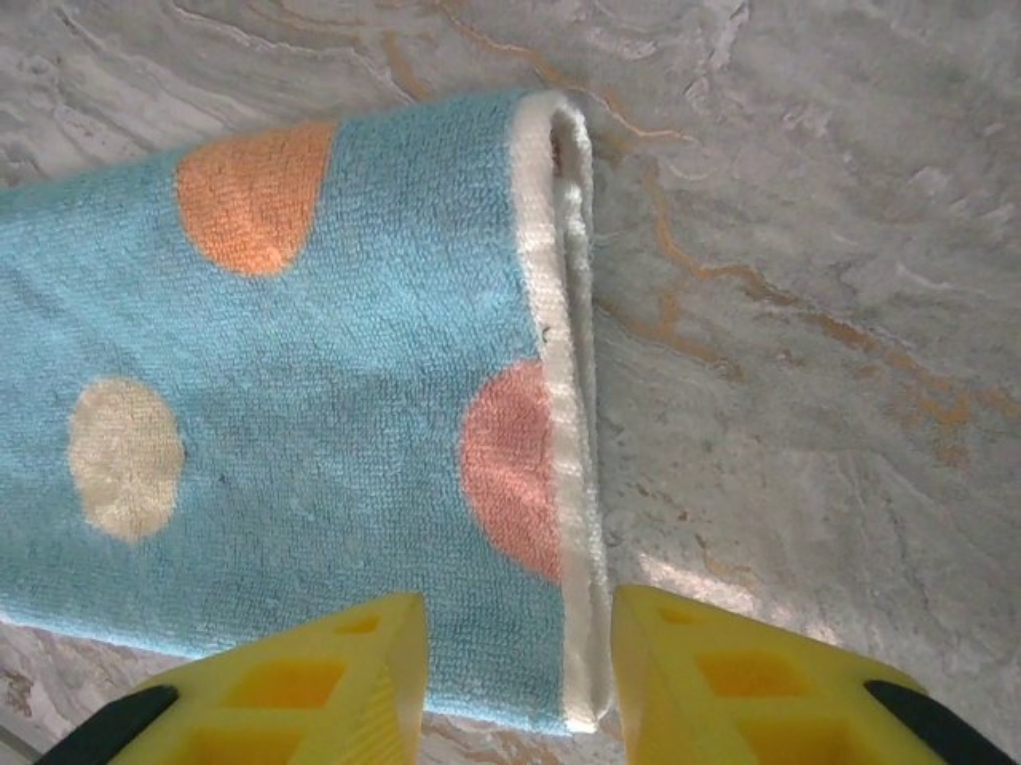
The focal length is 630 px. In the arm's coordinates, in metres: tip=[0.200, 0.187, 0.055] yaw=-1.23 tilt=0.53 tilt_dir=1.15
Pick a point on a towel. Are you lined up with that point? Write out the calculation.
Towel: pixel (295, 375)
Where the gripper would land: (570, 561)
Error right in the image ≈ -0.064 m
Error up in the image ≈ 0.034 m
Image right, in the arm's axes = (cos(yaw), sin(yaw)) = (cos(-1.23), sin(-1.23)) = (0.334, -0.942)
Image up, in the arm's axes = (-sin(yaw), cos(yaw)) = (0.942, 0.334)
Move = error right × image right + error up × image up = -0.064 × (0.334, -0.942) + 0.034 × (0.942, 0.334) = (0.011, 0.072) m
Goal = tip + move = (0.200, 0.187) + (0.011, 0.072) = (0.211, 0.259) m
Distance to move = √(0.011² + 0.072²) = 0.073 m
Lined up (within 0.02 m)? 0.073 ≥ 0.02, so no
